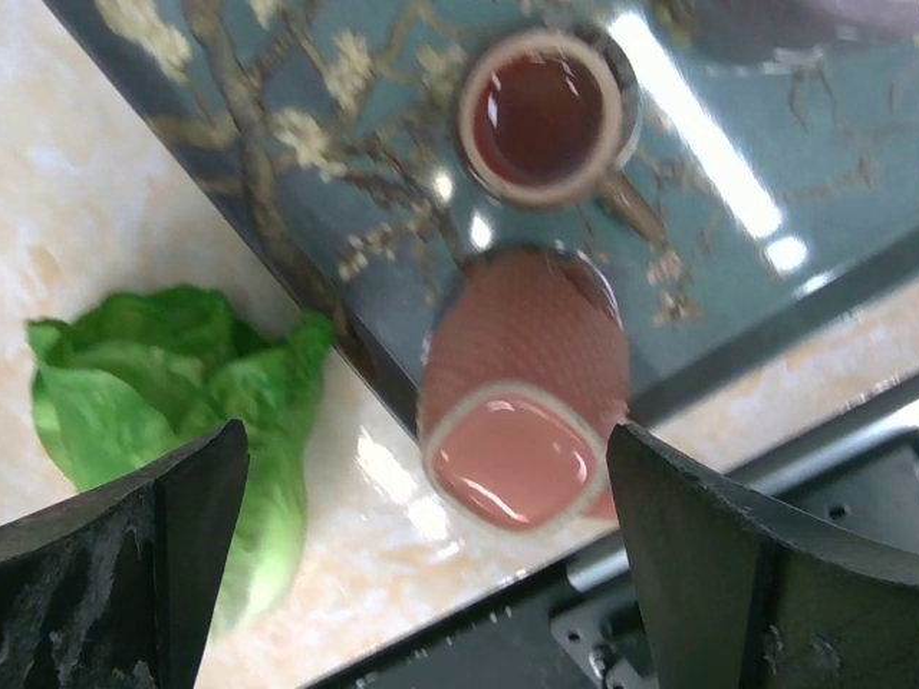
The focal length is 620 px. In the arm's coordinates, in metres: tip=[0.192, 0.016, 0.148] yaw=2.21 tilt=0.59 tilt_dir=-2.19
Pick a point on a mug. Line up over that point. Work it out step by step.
Mug: at (523, 416)
Where the gripper would land: (454, 383)
Offset right in the image ≈ 0.021 m
Offset up in the image ≈ -0.006 m
Image right, in the arm's axes = (cos(yaw), sin(yaw)) = (cos(2.21), sin(2.21)) = (-0.597, 0.803)
Image up, in the arm's axes = (-sin(yaw), cos(yaw)) = (-0.803, -0.597)
Move = offset right × image right + offset up × image up = 0.021 × (-0.597, 0.803) + (-0.006) × (-0.803, -0.597) = (-0.008, 0.020) m
Target = tip + move = (0.192, 0.016) + (-0.008, 0.020) = (0.184, 0.036) m
Length of the move = √((-0.008)² + 0.020²) = 0.022 m
Lined up before moving (within 0.02 m)? 0.022 ≥ 0.02, so no
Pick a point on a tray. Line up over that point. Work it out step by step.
Tray: at (840, 200)
Where the gripper would land: (454, 383)
Offset right in the image ≈ 0.131 m
Offset up in the image ≈ 0.049 m
Image right, in the arm's axes = (cos(yaw), sin(yaw)) = (cos(2.21), sin(2.21)) = (-0.597, 0.803)
Image up, in the arm's axes = (-sin(yaw), cos(yaw)) = (-0.803, -0.597)
Move = offset right × image right + offset up × image up = 0.131 × (-0.597, 0.803) + 0.049 × (-0.803, -0.597) = (-0.118, 0.076) m
Target = tip + move = (0.192, 0.016) + (-0.118, 0.076) = (0.074, 0.092) m
Length of the move = √((-0.118)² + 0.076²) = 0.140 m
Lined up before moving (within 0.02 m)? 0.140 ≥ 0.02, so no
